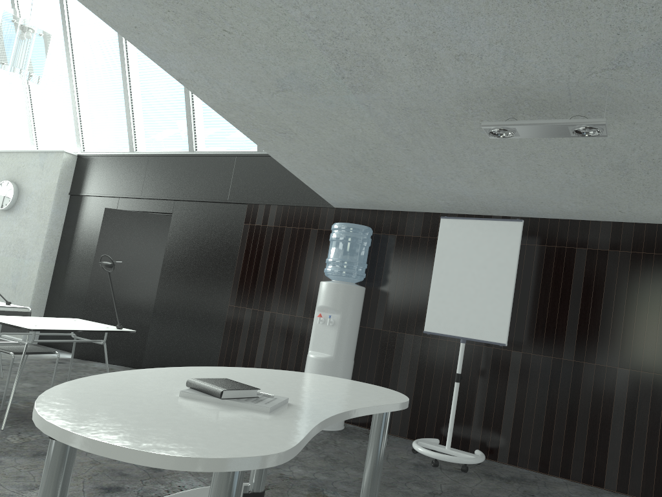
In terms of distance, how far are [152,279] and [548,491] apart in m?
4.69

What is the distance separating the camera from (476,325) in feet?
14.5

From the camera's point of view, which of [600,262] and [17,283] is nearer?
[600,262]

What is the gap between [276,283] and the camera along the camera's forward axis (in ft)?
19.1

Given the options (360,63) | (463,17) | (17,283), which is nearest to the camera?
(463,17)

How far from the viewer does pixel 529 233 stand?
15.5 feet

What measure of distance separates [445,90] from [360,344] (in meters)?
2.79

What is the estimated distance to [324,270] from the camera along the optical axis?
5113 mm

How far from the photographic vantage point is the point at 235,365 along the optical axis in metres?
5.90

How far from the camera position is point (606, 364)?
4.31 metres

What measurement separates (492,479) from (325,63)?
10.1ft

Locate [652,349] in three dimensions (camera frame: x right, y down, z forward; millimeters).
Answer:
(2348, 739, 4185)

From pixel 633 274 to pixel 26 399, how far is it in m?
4.77

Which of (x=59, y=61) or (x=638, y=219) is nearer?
(x=638, y=219)

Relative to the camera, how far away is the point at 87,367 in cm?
627

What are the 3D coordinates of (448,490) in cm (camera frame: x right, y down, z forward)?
(76, 156, 370)

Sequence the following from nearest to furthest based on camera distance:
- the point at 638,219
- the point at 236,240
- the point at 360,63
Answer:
1. the point at 360,63
2. the point at 638,219
3. the point at 236,240

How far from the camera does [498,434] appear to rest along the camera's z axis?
4615mm

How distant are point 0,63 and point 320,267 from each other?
313 cm

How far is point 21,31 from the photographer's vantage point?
359cm

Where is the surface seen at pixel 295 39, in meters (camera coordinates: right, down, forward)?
(-0.18, -1.08, 2.97)

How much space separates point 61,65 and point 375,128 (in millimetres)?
5614

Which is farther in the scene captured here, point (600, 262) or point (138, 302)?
point (138, 302)
